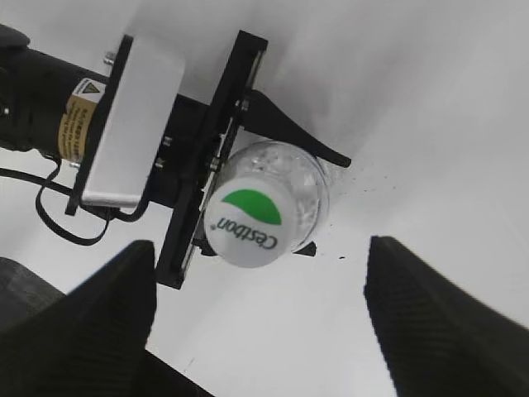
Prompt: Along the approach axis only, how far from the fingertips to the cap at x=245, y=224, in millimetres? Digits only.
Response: 19

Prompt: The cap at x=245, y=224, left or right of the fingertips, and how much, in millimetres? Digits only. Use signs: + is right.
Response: -5

